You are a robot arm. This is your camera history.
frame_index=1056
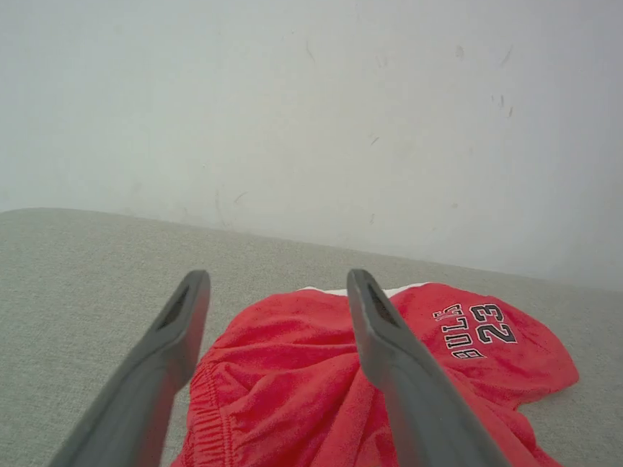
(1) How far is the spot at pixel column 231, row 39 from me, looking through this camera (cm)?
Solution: roughly 48.2 centimetres
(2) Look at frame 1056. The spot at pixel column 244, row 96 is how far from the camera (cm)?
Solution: roughly 52.1 centimetres
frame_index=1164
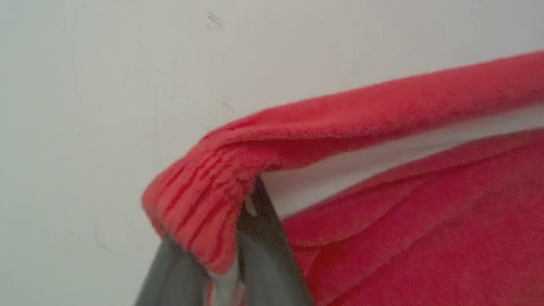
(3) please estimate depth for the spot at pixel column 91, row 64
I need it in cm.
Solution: roughly 30.2 centimetres
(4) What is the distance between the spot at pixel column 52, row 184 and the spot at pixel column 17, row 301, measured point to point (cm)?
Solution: roughly 13.1 centimetres
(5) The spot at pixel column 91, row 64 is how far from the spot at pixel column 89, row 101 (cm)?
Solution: roughly 3.1 centimetres
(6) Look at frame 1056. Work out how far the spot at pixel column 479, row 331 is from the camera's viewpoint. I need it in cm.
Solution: roughly 29.7 centimetres
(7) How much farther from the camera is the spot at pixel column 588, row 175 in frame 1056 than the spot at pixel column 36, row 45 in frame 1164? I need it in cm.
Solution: 28.8 centimetres
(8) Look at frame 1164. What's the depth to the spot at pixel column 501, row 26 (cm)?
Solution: roughly 36.4 centimetres
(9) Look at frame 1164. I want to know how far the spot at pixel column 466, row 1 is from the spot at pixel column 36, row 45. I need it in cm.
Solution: roughly 37.4 centimetres
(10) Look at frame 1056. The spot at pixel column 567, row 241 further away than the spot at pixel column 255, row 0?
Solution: yes
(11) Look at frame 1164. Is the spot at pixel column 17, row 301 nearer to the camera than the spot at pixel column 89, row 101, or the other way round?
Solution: the spot at pixel column 89, row 101
